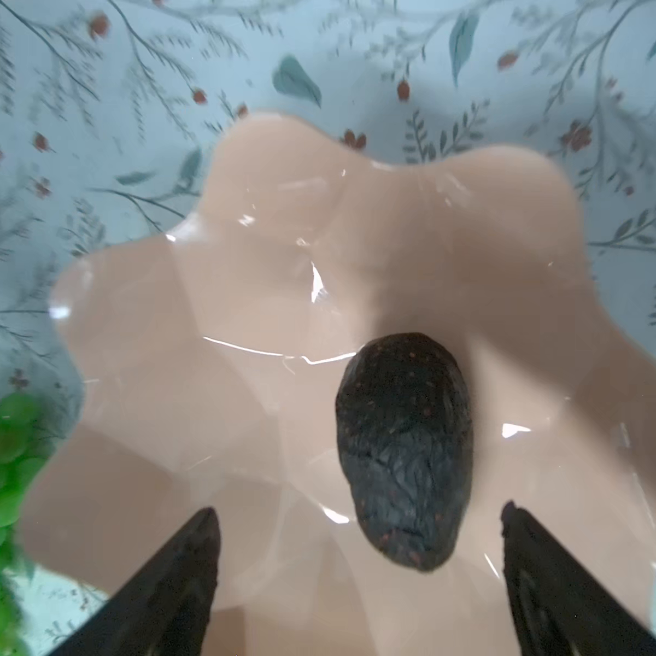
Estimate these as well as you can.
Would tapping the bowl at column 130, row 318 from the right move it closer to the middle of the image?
No.
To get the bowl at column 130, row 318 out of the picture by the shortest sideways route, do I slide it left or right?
Left.
